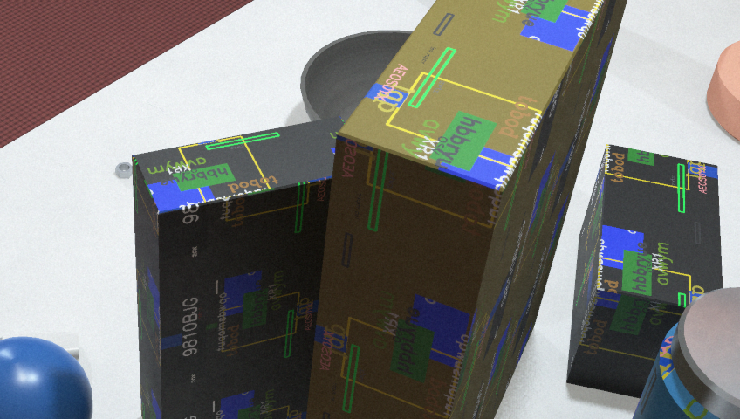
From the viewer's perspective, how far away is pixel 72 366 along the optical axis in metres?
0.574

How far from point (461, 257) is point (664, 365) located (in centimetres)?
16.9

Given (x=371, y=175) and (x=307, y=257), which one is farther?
(x=307, y=257)

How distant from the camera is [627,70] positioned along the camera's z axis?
904 mm

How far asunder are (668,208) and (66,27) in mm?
1715

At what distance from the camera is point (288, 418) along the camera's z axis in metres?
0.611

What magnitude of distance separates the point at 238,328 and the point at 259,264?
0.039m

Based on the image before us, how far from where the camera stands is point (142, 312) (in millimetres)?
559

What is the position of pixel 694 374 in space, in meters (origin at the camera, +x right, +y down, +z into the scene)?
(0.133, 0.068, 0.498)

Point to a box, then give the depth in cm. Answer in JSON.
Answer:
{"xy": [640, 264], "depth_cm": 63.6}

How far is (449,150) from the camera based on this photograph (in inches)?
14.98

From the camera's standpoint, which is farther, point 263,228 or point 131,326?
point 131,326

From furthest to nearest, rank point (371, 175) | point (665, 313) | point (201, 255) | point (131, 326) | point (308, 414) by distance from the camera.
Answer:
point (131, 326)
point (665, 313)
point (201, 255)
point (308, 414)
point (371, 175)

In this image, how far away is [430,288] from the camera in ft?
1.334

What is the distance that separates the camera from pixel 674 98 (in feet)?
2.899

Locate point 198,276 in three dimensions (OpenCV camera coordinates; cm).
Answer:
(-7.3, 2.8, 51.6)

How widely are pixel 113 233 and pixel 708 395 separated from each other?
1.223 ft

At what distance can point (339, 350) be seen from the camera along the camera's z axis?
1.458ft
